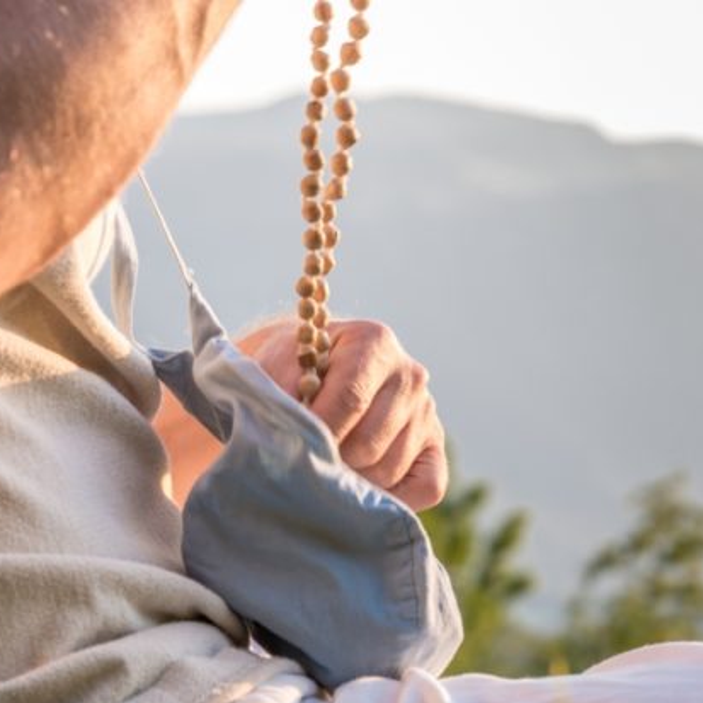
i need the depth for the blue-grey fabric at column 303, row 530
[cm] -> Estimated at 145.2 cm.
